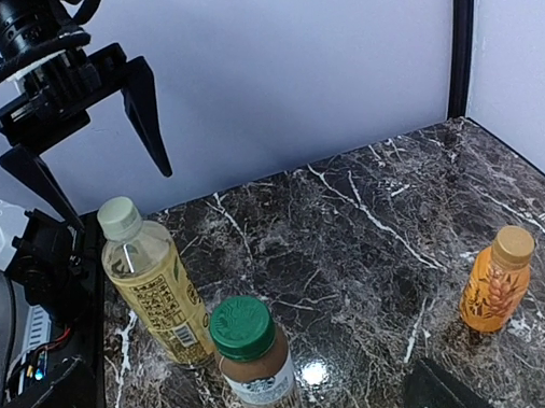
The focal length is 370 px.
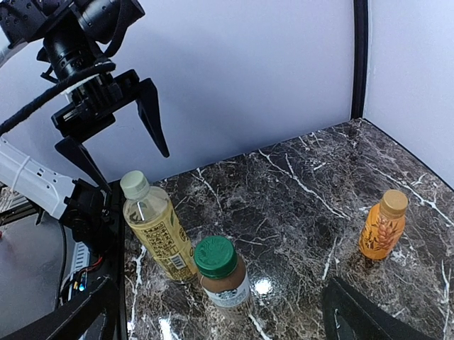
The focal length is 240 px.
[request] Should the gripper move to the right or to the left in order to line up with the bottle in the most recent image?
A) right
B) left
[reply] B
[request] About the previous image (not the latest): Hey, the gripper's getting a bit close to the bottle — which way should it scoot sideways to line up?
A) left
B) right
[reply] A
